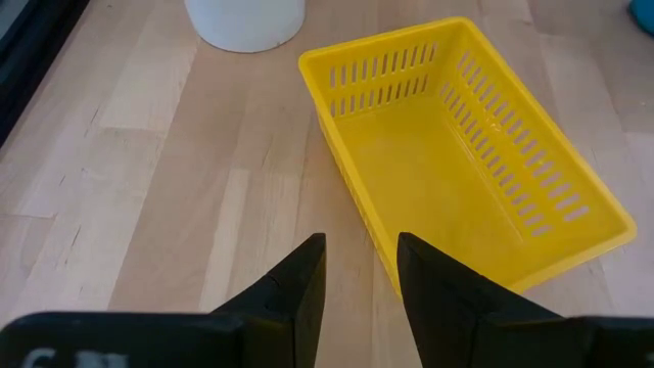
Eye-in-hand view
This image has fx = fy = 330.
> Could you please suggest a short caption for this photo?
Yellow basket on a wooden tabletop
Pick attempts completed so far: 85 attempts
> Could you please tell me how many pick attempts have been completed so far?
So far, 85 pick attempts have been completed.
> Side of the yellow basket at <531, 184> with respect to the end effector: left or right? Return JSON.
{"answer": "right"}
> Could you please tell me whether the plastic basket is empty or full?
It is empty
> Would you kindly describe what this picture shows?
An empty yellow plastic basket with slotted sides sits on a light wooden surface in front of a black gripper, with a white object partly visible at the top edge.
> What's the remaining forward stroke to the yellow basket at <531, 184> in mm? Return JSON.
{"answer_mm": 82}
